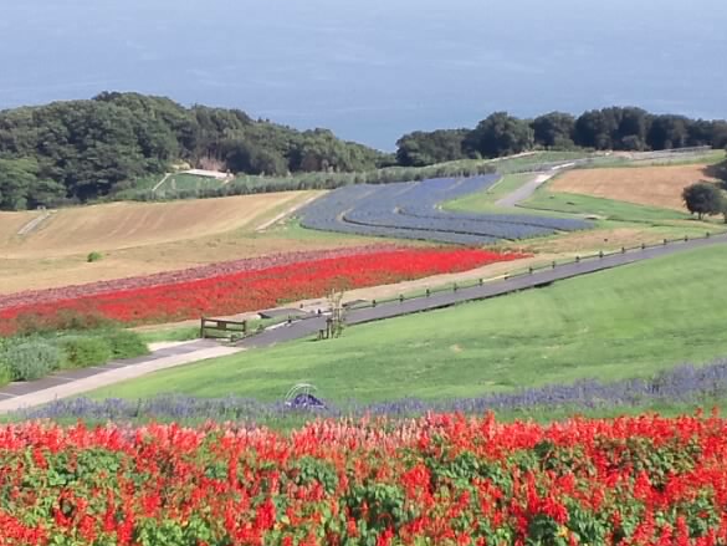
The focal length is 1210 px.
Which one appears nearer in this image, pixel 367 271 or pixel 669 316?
pixel 669 316

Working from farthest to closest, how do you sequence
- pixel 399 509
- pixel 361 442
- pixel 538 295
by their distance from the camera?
pixel 538 295 → pixel 361 442 → pixel 399 509

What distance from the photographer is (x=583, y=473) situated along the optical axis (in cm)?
1305

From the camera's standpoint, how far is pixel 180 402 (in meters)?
21.1

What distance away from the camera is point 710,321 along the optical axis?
29.7 metres

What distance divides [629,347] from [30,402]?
13528 mm

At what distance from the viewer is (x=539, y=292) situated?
40164 millimetres

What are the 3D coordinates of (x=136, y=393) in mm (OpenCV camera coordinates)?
(-5063, 2685, 26825)

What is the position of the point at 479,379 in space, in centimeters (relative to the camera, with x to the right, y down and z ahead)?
(226, 209, 2382)

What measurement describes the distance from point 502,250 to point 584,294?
25.6 metres

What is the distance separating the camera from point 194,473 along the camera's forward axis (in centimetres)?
1316

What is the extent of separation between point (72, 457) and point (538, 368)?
13.1 m

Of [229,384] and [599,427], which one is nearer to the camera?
[599,427]

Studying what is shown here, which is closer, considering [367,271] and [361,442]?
[361,442]

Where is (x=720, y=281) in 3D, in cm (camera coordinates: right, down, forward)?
(1025, 25, 3531)

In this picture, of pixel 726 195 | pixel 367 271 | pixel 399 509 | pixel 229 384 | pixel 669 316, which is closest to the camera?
pixel 399 509

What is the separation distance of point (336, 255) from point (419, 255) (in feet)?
22.0

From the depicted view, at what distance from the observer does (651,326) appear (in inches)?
1186

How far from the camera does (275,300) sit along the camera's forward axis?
4677 cm

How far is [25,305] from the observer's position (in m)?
47.7

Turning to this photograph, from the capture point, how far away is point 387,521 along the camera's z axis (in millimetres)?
11914

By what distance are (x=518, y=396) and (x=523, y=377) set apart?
3.84 m

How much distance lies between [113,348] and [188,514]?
76.8 ft
